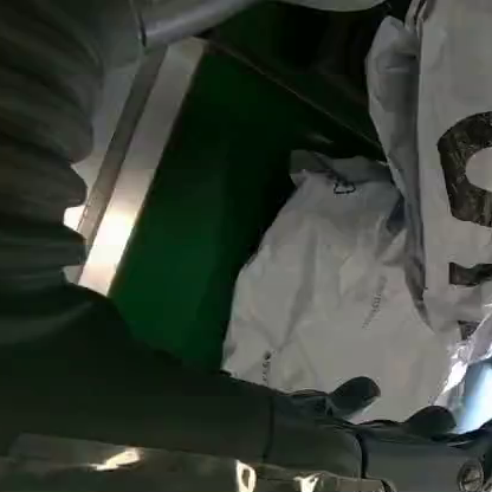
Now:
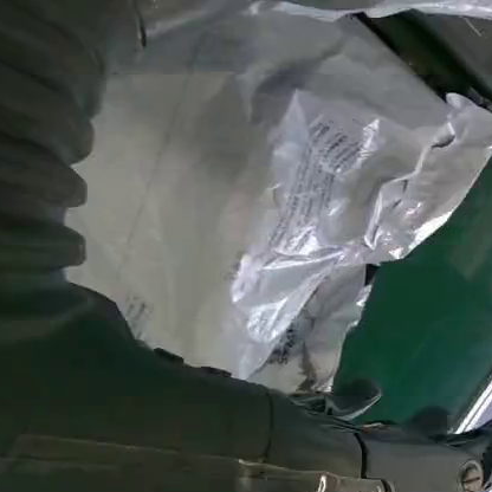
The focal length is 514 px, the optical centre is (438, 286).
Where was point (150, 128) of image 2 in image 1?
[390, 330]
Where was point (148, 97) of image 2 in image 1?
[392, 313]
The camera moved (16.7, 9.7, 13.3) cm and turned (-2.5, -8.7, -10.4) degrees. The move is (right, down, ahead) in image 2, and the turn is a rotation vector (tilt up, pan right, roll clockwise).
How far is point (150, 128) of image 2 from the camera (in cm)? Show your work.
Same point in image 1: (390, 330)
Lens distortion: small
With the camera's turn undone = (390, 330) rotated by (2.5, 8.7, 10.4) degrees = (463, 305)
Disparity in x = 463 − 150 = 313 px
Pixels from centre = 463 − 438 = 25 px
Depth = (focal length × move right − pixels from centre × move ahead) ÷ disparity = (514 × 16.7 − 25 × 13.3) ÷ 313 = (8583.8 − 332.5) ÷ 313 = 8251.3 ÷ 313 = 26.4 cm
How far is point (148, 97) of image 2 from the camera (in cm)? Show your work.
Same point in image 1: (392, 313)
Lens distortion: small
With the camera's turn undone = (392, 313) rotated by (2.5, 8.7, 10.4) degrees = (468, 289)
Disparity in x = 468 − 148 = 320 px
Pixels from centre = 468 − 438 = 30 px
Depth = (focal length × move right − pixels from centre × move ahead) ÷ disparity = (514 × 16.7 − 30 × 13.3) ÷ 320 = (8583.8 − 399) ÷ 320 = 8184.8 ÷ 320 = 25.6 cm
